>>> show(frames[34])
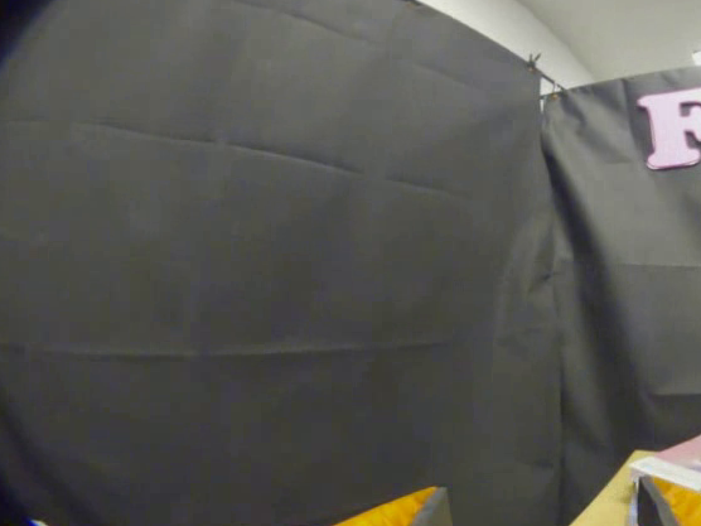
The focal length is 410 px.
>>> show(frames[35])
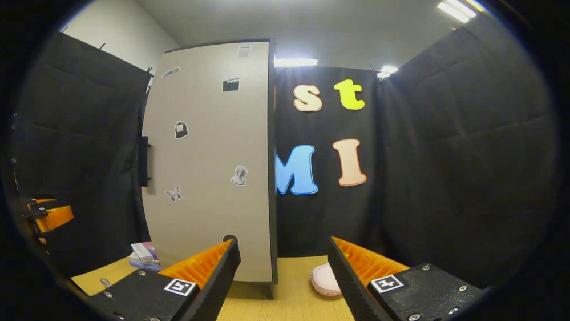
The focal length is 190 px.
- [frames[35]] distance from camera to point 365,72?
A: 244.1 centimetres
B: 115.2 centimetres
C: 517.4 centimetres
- B
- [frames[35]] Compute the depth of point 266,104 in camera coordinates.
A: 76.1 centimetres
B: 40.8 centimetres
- B
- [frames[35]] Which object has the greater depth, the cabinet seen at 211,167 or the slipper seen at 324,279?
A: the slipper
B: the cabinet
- A
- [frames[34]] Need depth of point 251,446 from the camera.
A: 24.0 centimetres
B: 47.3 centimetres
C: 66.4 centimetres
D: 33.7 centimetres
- C
